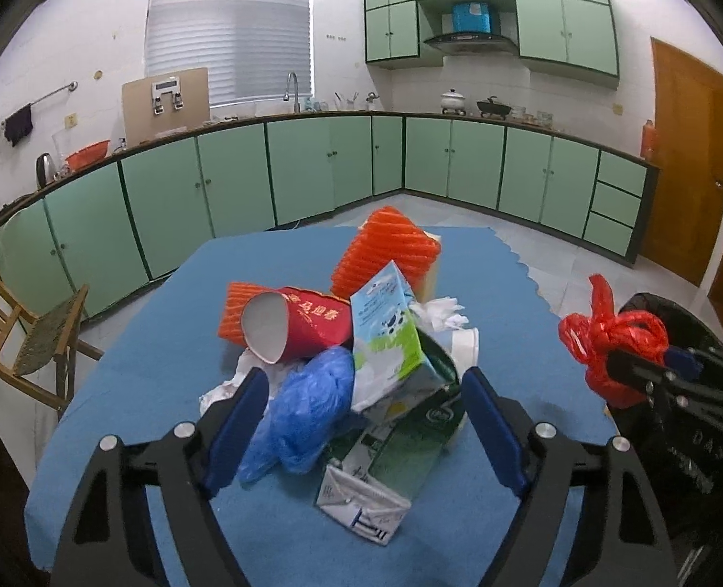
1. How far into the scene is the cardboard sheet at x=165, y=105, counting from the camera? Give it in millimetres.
1118 mm
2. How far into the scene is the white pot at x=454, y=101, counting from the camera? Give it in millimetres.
2064 mm
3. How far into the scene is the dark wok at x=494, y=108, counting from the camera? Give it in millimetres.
1852 mm
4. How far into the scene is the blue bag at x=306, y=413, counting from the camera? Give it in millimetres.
138 mm
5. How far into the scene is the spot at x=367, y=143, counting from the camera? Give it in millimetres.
2095 mm
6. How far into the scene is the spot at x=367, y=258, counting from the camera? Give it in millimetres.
240 mm
